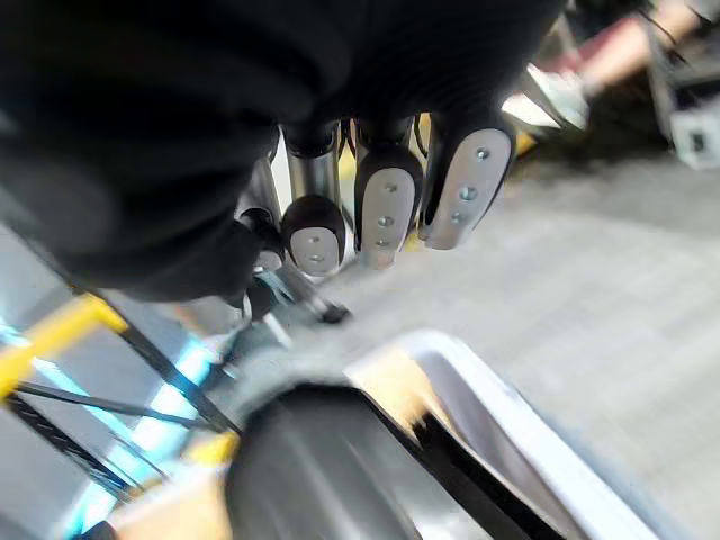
Q1. Tell me the distance from the viewpoint to the surface at [293, 455]. Use cm. Leave out the unit.
A1. 26.4

Q2. Is it more than 29 centimetres from the camera to the surface at [599, 399]?
A2. yes

Q3. the surface at [345, 50] or the surface at [700, 494] nearer to camera
A3. surface at [345, 50]

Q4. Please identify which of the surface at [434, 19] and the surface at [232, 264] is nearest the camera.
A4. surface at [434, 19]

